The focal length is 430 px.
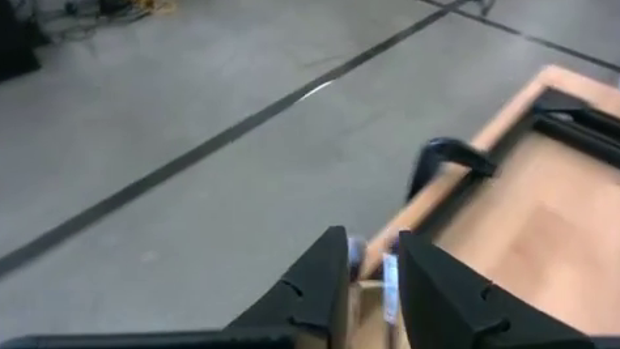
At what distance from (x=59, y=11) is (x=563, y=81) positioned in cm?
289.2

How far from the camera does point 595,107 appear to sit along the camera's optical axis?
0.502 m

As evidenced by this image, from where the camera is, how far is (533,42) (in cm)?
238.0

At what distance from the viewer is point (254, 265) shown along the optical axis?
1.362 metres

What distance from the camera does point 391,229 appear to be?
14.78 inches

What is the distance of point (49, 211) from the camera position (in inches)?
59.95

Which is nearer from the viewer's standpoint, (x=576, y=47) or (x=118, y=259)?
(x=118, y=259)

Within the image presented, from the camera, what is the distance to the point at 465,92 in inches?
79.70

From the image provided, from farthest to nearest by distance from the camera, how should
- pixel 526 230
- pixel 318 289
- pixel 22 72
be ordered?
pixel 22 72 → pixel 526 230 → pixel 318 289

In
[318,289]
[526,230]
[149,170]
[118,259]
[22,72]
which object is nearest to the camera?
[318,289]

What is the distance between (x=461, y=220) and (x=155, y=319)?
1.091 meters

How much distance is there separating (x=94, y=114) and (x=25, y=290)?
2.834 ft

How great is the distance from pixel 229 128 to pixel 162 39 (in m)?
0.900

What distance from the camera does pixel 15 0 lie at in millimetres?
2329

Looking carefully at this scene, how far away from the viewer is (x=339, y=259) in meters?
0.085

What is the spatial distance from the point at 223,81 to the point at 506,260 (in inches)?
74.70

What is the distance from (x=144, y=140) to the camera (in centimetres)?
178.2

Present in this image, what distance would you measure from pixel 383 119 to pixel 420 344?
184.2 cm

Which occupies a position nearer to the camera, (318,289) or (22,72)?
(318,289)

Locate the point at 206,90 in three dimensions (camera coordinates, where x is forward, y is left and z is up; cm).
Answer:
(203.5, 48.6, 39.4)

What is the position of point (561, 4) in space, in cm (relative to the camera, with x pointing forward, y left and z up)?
(271.2, -169.5, 114.5)

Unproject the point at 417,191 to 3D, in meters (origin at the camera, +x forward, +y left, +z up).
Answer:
(0.442, -0.115, -0.018)
